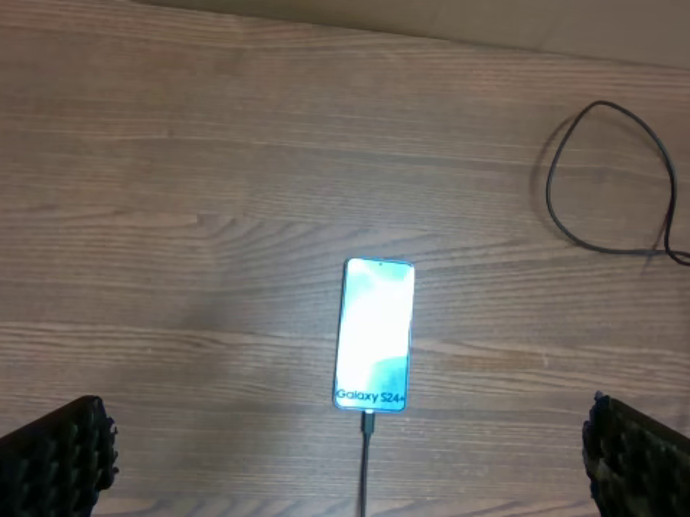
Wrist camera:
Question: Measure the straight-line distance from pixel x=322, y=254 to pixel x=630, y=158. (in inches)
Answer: 16.3 inches.

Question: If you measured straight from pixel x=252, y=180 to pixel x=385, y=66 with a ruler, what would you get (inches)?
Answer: 8.6 inches.

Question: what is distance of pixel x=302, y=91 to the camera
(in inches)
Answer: 21.5 inches.

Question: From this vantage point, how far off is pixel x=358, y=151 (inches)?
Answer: 21.3 inches.

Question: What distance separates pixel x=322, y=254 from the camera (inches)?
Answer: 20.1 inches.

